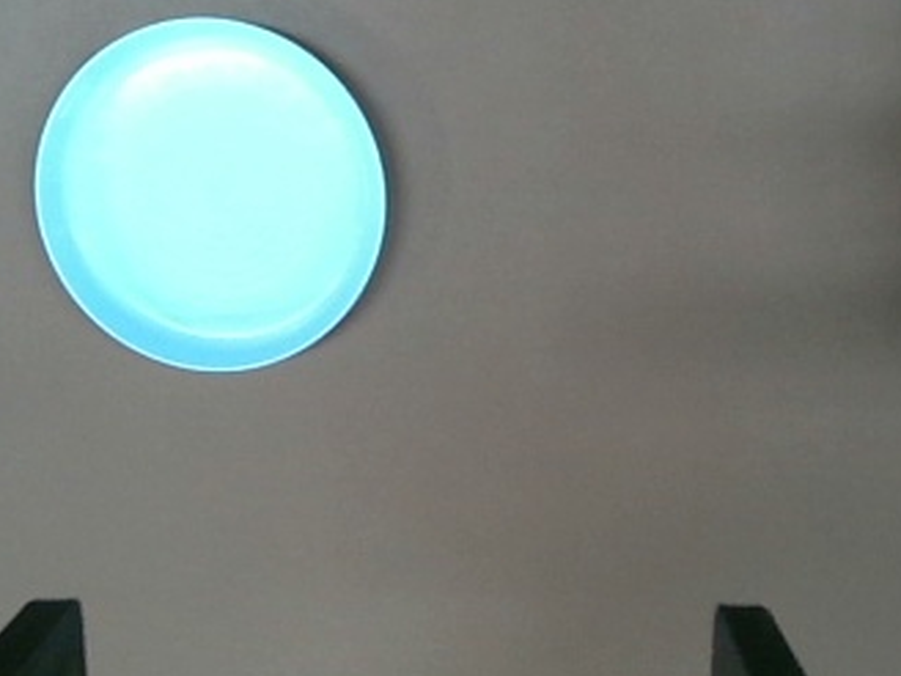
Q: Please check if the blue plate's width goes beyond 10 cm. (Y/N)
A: Y
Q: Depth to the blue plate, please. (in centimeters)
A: around 56.3 cm
